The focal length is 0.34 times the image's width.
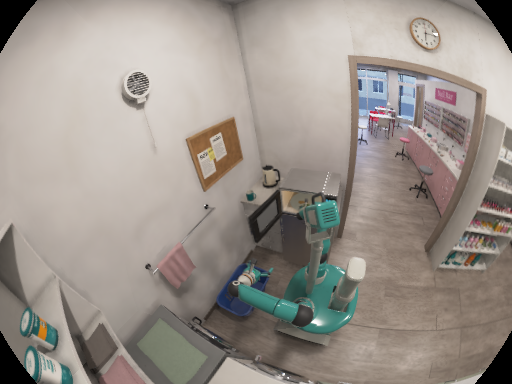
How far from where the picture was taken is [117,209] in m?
0.756

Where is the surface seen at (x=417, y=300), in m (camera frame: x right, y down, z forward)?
(1.856, 1.247, 1.112)

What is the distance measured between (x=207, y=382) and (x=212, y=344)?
0.889 ft

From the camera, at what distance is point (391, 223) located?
2.146m

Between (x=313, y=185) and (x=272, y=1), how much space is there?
1.812 meters

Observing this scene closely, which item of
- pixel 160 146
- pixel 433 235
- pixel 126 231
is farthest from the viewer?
pixel 433 235

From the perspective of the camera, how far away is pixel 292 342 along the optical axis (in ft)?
4.054

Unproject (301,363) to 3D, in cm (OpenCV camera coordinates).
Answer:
(42.2, 158.9, 102.8)

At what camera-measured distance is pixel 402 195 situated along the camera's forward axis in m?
2.566

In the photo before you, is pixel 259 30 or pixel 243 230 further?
pixel 243 230

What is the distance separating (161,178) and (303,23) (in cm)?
173.1

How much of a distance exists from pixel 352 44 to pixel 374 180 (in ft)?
9.650

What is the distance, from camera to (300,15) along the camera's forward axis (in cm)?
94.9

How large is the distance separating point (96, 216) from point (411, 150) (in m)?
5.995

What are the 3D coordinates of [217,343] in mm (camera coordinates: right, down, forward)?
(-240, 945, 788)

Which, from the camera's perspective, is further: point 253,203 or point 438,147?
point 438,147

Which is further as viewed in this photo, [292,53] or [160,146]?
[292,53]

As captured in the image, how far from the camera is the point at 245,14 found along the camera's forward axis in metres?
1.108

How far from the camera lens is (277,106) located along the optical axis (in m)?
1.628

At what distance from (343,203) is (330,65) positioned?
1.485 meters

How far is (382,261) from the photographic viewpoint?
5.615 ft

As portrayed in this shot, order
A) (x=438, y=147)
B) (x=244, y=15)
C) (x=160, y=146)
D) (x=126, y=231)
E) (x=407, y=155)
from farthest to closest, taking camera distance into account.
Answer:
(x=407, y=155)
(x=438, y=147)
(x=244, y=15)
(x=160, y=146)
(x=126, y=231)

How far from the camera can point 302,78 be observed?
52.88 inches
